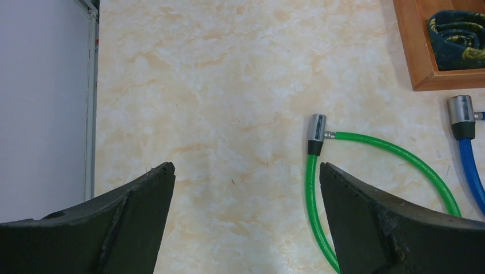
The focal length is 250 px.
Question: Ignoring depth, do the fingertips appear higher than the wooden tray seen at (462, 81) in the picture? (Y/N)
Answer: N

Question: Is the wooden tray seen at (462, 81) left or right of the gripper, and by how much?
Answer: 29.8 cm to the right

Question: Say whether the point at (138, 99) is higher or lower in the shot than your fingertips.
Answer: higher

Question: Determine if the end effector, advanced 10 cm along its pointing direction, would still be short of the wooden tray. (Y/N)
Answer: Y

